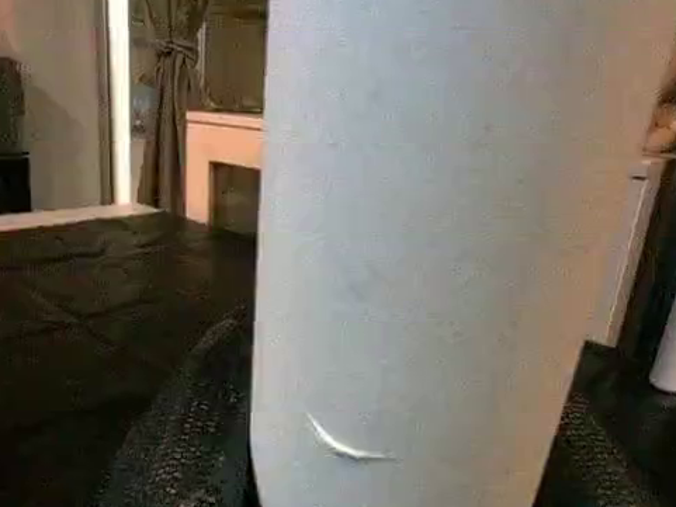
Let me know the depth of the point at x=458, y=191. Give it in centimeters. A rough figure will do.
about 5 centimeters
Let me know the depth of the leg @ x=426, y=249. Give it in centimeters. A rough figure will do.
about 5 centimeters
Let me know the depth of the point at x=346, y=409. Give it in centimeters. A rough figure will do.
about 6 centimeters
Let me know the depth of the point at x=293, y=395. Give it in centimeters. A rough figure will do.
about 6 centimeters
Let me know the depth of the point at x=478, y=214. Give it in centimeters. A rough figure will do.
about 5 centimeters
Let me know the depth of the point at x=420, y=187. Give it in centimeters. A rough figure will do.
about 5 centimeters
